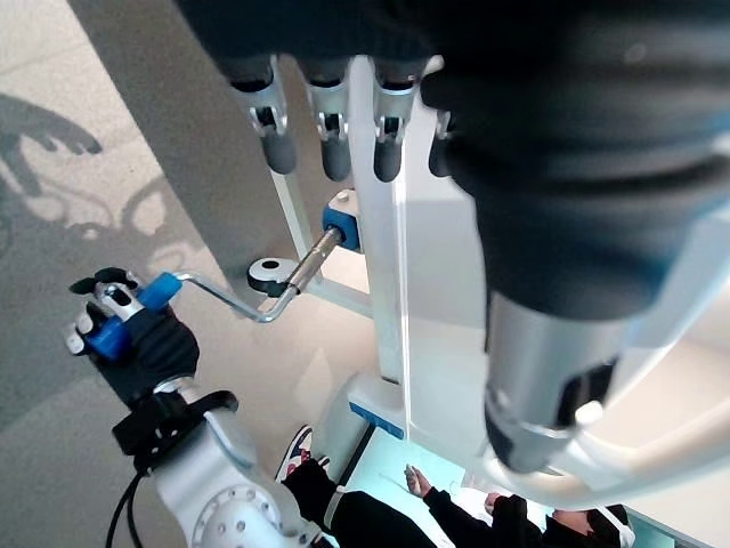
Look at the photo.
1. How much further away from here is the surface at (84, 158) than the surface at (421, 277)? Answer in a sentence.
In this image, the surface at (84, 158) is behind the surface at (421, 277) by roughly 18 cm.
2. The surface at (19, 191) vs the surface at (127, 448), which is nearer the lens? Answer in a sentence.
Between the surface at (19, 191) and the surface at (127, 448), the one more in the foreground is the surface at (127, 448).
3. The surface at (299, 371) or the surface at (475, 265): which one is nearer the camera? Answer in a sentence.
Of the surface at (299, 371) and the surface at (475, 265), the camera is closer to the surface at (475, 265).
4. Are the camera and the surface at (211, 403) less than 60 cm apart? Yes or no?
yes
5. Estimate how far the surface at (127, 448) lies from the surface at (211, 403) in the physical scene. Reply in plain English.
Straight-line distance, the surface at (211, 403) to the surface at (127, 448): 6 cm.
